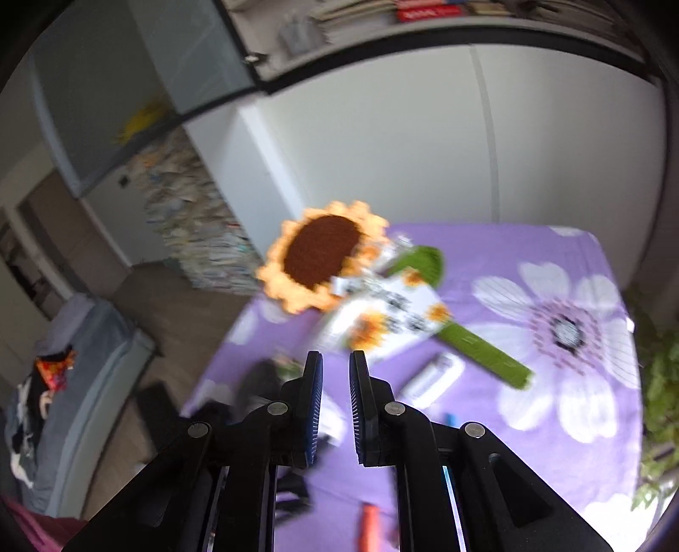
- From the camera, how far is the spot at <285, 408> in millimeters? Roughly is fine.
- From the look of it, the spot at <285, 408> is 76 millimetres from the camera.
- how much behind the spot at <330, 491> is the spot at <382, 246>
In millimeters, please. Roughly is fine.
- Along the optical axis, the spot at <382, 246> is offset behind the spot at <330, 491> by 136 millimetres.
- Range to the spot at <256, 277> in millimeters? Roughly is fine.
- The estimated depth of the spot at <256, 277> from the camera is 1217 millimetres.
- distance from camera to the spot at <406, 254> in millimeters? Roughly is fine.
- In this image, the depth of the spot at <406, 254> is roughly 335 millimetres.
- The spot at <262, 140> and the spot at <167, 224>: which of them is farther from the lens?
- Between the spot at <262, 140> and the spot at <167, 224>, the more distant from the lens is the spot at <167, 224>.
